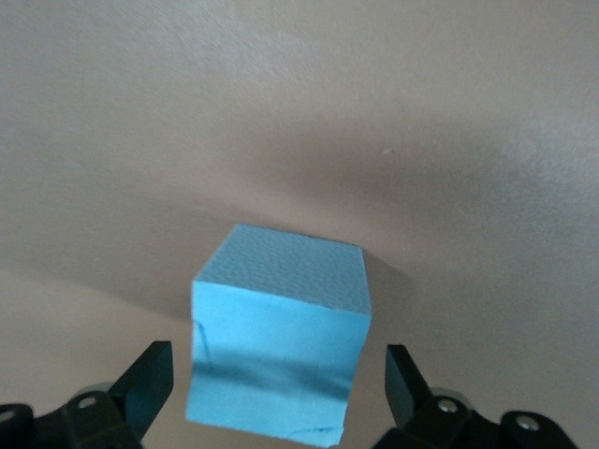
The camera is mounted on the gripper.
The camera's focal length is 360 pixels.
What's the camera depth reading for the surface at (245, 297)?
Answer: 4.7 in.
Give the pixel coordinates of the blue block.
Answer: (281, 337)
So how far away from us is the surface at (226, 74) in this picture?
Answer: 5.7 in.
